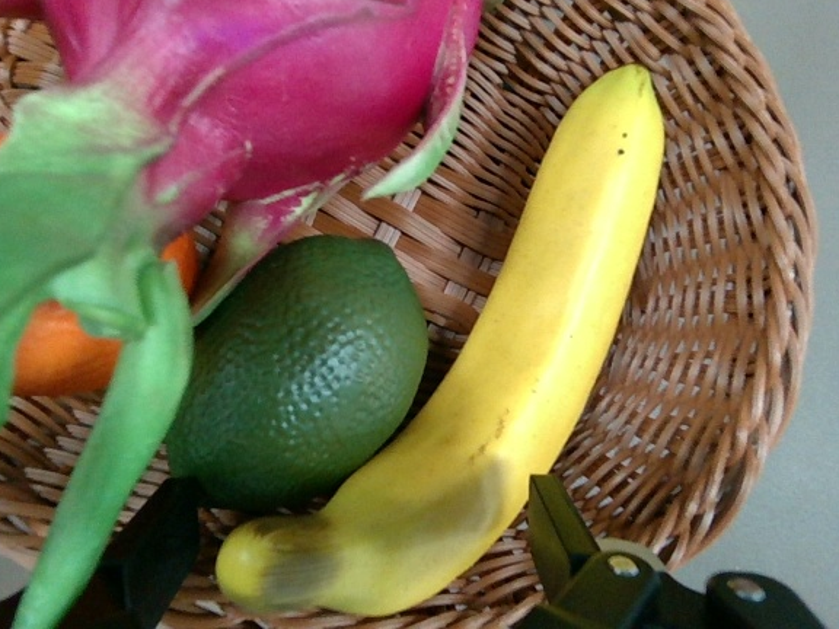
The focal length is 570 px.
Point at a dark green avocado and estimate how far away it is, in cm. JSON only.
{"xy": [302, 367], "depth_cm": 13.5}
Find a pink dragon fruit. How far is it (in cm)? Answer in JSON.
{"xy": [252, 61], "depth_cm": 11.5}
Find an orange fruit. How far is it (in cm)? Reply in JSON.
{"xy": [63, 345], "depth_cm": 12.3}
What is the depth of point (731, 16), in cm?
18.0
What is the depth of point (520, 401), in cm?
16.3
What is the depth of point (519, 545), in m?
0.165
